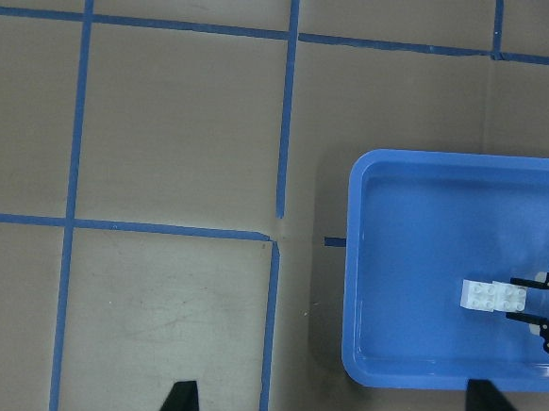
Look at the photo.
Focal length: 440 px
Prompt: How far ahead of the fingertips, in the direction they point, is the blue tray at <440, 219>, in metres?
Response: 0.374 m.

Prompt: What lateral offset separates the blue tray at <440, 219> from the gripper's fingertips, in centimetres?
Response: Right 15.3 cm.

